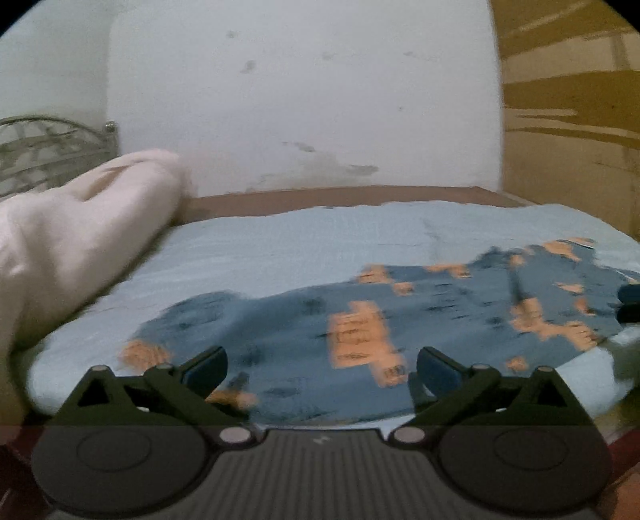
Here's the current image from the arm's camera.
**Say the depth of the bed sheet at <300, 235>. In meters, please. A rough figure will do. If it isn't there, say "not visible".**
0.6

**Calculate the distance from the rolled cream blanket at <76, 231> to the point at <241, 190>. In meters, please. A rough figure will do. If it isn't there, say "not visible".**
1.3

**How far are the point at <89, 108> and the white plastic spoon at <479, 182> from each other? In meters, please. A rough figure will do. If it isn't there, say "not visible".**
not visible

